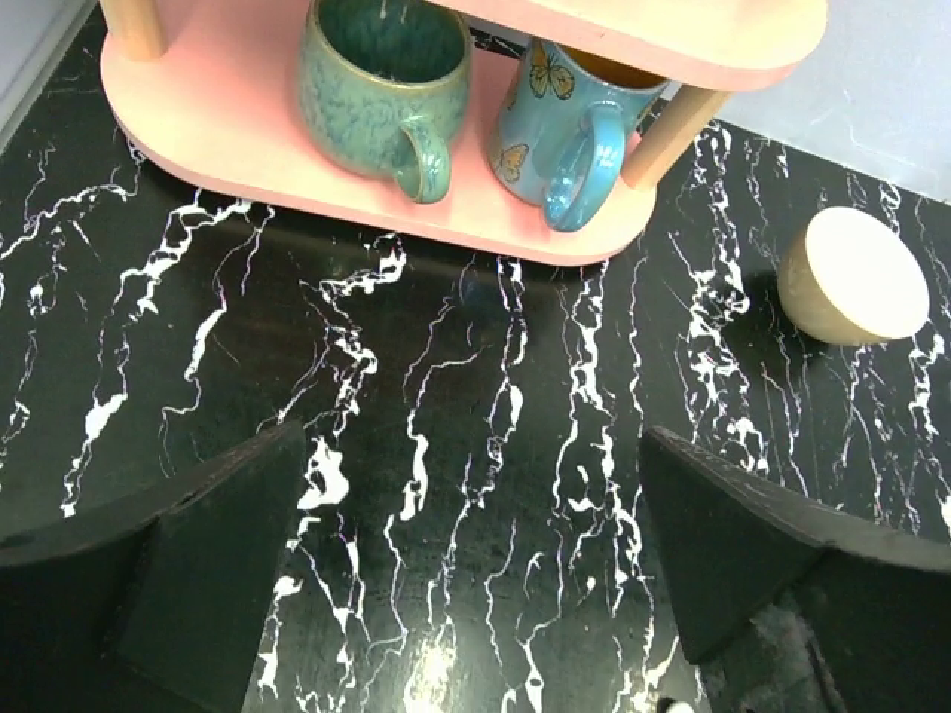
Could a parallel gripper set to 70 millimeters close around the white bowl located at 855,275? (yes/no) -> no
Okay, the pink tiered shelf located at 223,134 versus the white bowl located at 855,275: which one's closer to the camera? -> the pink tiered shelf
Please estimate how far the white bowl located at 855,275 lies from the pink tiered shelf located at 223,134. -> 0.463 meters
